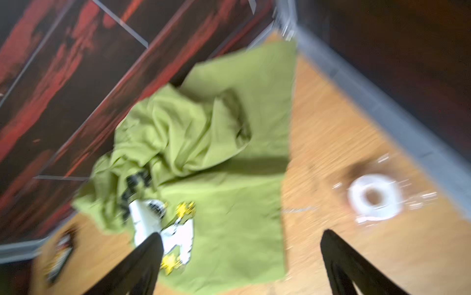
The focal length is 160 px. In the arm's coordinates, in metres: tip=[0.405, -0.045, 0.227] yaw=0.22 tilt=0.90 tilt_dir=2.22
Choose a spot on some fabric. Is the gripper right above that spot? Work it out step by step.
Fabric: at (205, 134)
Going straight down, the gripper lands at: (297, 217)
Gap right in the image ≈ -0.167 m
Gap up in the image ≈ 0.154 m
Image right, in the arm's axes = (cos(yaw), sin(yaw)) = (cos(0.22), sin(0.22)) = (0.976, 0.218)
Image up, in the arm's axes = (-sin(yaw), cos(yaw)) = (-0.218, 0.976)
Move = gap right × image right + gap up × image up = -0.167 × (0.976, 0.218) + 0.154 × (-0.218, 0.976) = (-0.197, 0.114) m
New position = tip + move = (0.405, -0.045) + (-0.197, 0.114) = (0.208, 0.069) m
Distance to move = √((-0.197)² + 0.114²) = 0.228 m
Lined up (within 0.02 m)? 0.228 ≥ 0.02, so no
